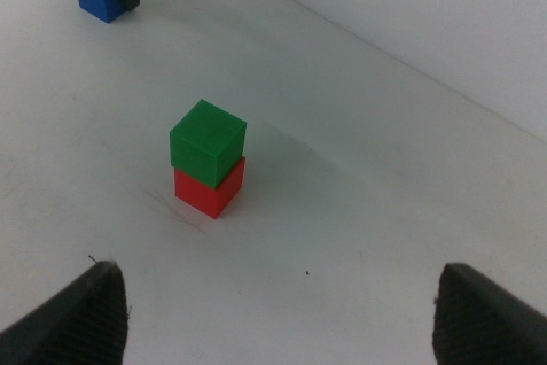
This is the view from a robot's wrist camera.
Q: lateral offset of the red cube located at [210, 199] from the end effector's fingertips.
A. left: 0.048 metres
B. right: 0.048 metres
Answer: A. left: 0.048 metres
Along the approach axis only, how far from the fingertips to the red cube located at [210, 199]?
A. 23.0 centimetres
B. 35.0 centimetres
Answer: B. 35.0 centimetres
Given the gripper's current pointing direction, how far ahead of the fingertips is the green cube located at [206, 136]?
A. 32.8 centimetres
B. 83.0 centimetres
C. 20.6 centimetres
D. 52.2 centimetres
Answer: A. 32.8 centimetres
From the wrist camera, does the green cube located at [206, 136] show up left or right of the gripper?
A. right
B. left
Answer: B. left
